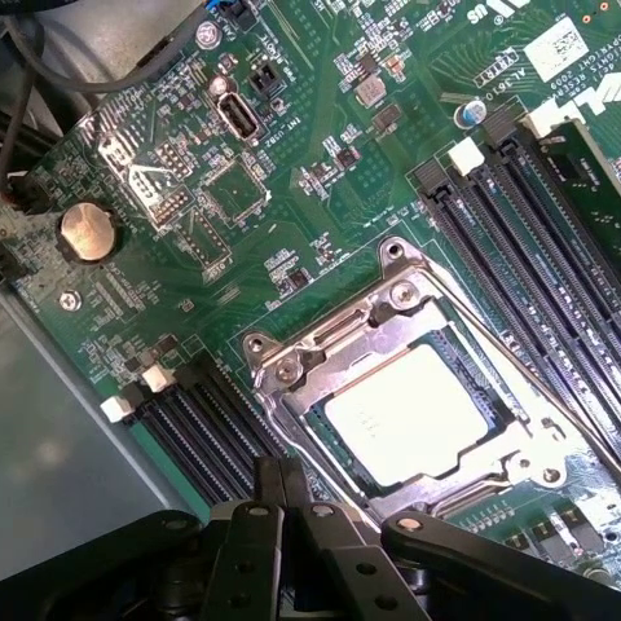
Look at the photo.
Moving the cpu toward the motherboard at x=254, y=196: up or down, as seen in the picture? Up
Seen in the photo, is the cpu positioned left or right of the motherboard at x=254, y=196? Right
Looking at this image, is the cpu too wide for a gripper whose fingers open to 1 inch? Yes
